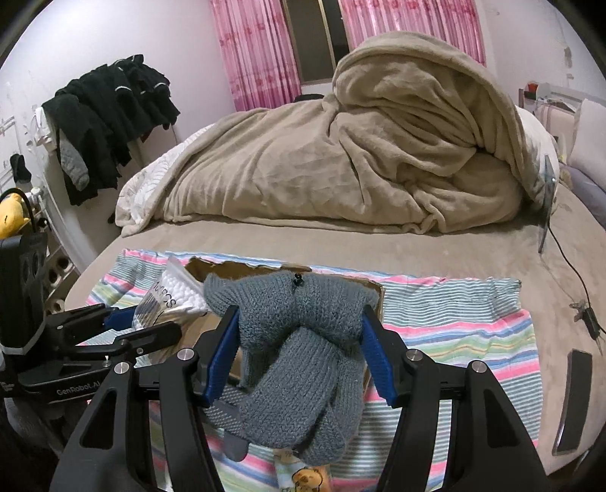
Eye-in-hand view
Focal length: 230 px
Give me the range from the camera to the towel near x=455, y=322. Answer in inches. 9.1 in.
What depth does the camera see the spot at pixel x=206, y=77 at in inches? 80.7 in.
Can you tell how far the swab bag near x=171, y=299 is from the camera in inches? 6.9 in.
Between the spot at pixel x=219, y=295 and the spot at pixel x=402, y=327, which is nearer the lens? The spot at pixel x=219, y=295.
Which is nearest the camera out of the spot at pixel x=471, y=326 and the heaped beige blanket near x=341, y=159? The spot at pixel x=471, y=326.
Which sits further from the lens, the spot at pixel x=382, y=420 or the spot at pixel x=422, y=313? The spot at pixel x=422, y=313.
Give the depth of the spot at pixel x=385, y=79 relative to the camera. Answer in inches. 12.3 in.
